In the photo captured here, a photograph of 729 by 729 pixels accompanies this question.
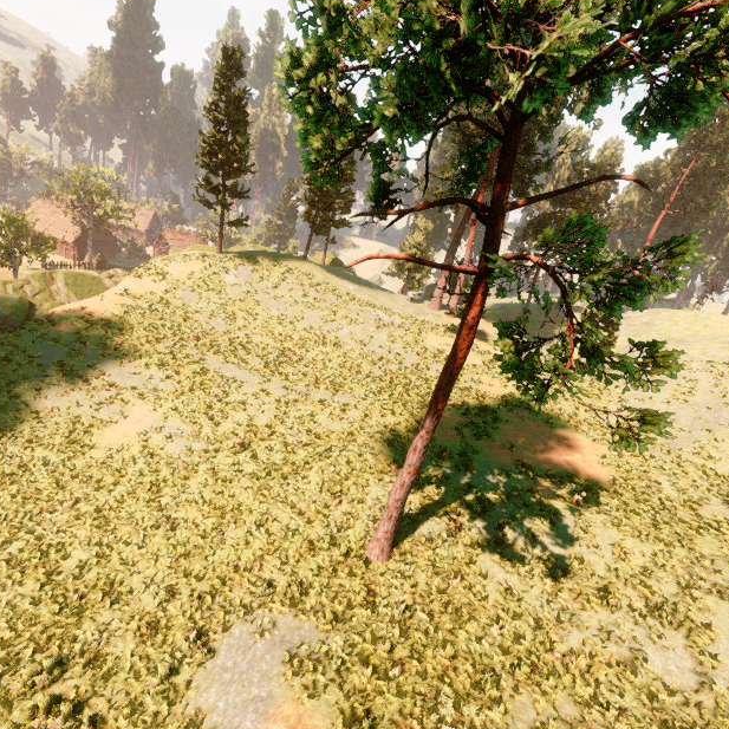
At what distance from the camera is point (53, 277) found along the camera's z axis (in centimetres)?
2699

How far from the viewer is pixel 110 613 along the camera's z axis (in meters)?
11.4

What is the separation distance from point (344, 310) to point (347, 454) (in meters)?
20.8

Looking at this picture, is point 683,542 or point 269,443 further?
point 269,443

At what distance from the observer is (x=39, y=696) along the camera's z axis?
914cm

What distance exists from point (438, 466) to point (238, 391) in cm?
1184

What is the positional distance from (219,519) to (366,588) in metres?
6.39

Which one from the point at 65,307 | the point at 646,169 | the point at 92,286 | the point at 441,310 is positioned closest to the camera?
the point at 65,307

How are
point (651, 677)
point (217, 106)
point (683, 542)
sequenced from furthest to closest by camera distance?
point (217, 106), point (683, 542), point (651, 677)

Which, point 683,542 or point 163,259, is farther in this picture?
point 163,259

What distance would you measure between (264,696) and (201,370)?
17.8 metres

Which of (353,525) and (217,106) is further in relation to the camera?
(217,106)

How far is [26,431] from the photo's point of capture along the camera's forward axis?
18.1 meters

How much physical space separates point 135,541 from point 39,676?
14.8 feet

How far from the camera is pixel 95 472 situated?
55.1ft

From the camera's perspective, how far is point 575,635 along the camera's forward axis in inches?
423

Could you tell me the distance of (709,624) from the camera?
34.3 ft

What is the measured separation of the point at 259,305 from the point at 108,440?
17.6m

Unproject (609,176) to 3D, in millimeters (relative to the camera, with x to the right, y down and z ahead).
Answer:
(5509, -4235, 8408)

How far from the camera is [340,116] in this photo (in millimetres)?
6216

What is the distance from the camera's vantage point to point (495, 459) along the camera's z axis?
1811 cm

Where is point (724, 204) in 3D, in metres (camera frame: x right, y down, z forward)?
(64.34, -28.50, 66.47)

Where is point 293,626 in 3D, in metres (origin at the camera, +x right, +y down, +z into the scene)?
(-1.99, 7.37, 10.73)
